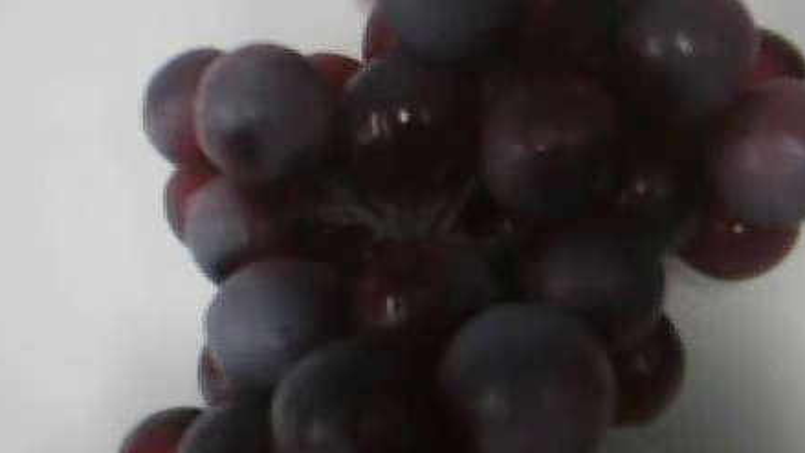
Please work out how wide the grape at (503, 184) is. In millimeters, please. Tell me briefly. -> Looks like 16 mm.
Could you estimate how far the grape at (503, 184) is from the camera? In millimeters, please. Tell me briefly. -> I'd say 105 mm.
